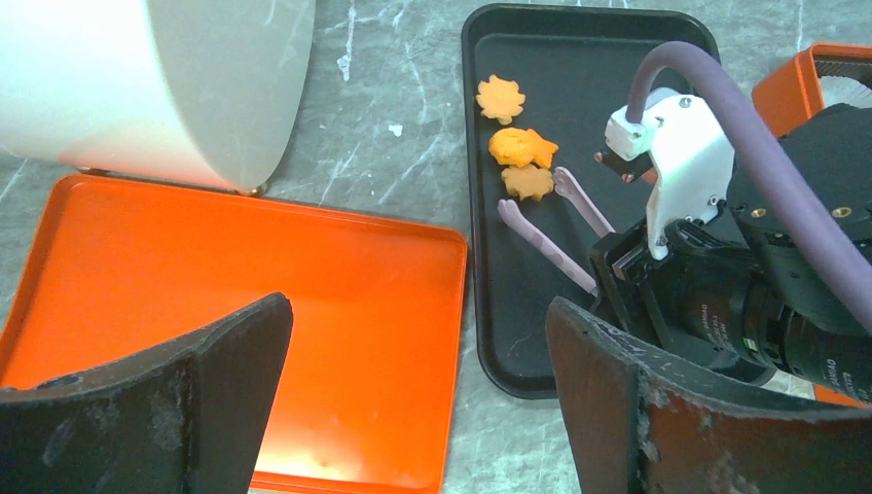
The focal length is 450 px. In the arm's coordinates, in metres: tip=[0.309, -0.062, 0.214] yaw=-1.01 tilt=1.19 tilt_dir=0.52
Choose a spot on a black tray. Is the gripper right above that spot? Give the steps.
Black tray: pixel (495, 320)
Going straight down, the gripper lands at: (398, 350)
Error right in the image ≈ 0.076 m
Error up in the image ≈ 0.025 m
Image right, in the arm's axes = (cos(yaw), sin(yaw)) = (cos(-1.01), sin(-1.01)) = (0.532, -0.847)
Image up, in the arm's axes = (-sin(yaw), cos(yaw)) = (0.847, 0.532)
Move = error right × image right + error up × image up = 0.076 × (0.532, -0.847) + 0.025 × (0.847, 0.532) = (0.062, -0.051) m
Target = tip + move = (0.309, -0.062) + (0.062, -0.051) = (0.371, -0.113) m
Length of the move = √(0.062² + (-0.051)²) = 0.080 m
Lined up (within 0.02 m)? 0.080 ≥ 0.02, so no
